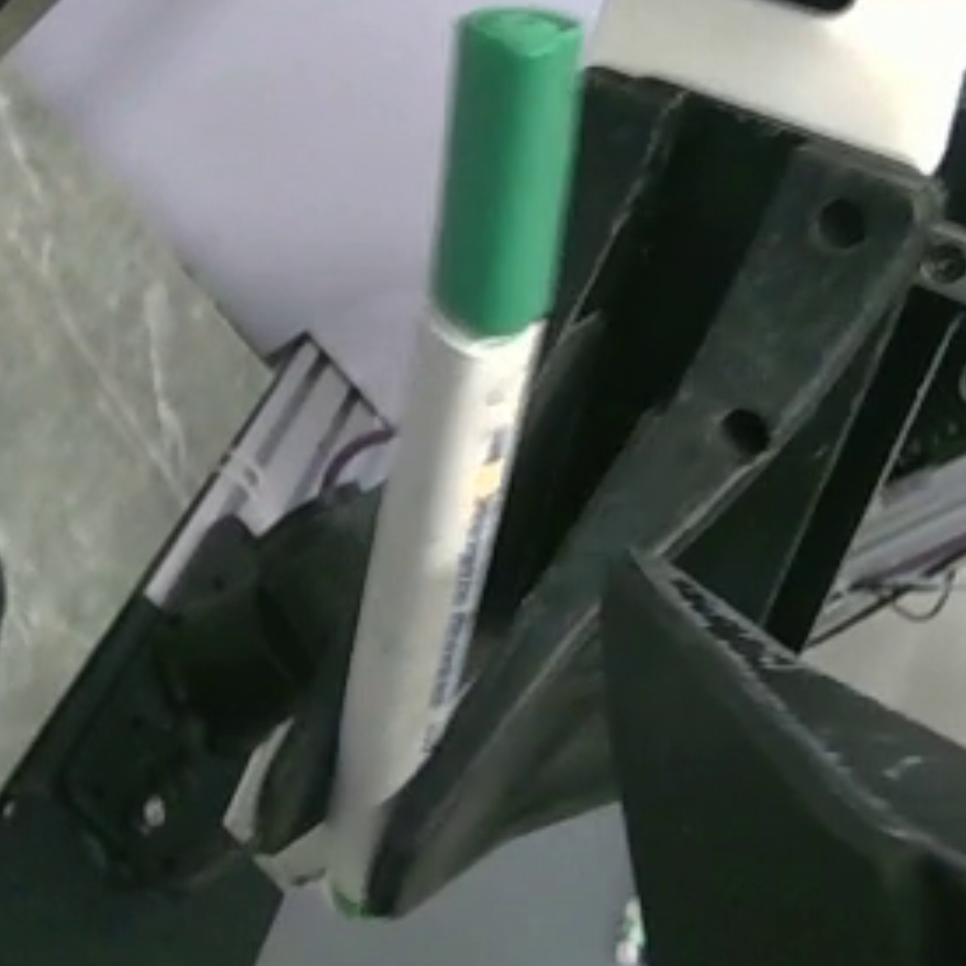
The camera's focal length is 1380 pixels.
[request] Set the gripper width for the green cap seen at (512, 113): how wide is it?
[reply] 1.1 cm
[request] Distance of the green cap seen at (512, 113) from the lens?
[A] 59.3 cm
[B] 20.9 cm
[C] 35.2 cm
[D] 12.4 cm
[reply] [D] 12.4 cm
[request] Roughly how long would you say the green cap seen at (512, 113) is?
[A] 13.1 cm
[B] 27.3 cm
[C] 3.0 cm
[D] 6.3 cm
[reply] [C] 3.0 cm
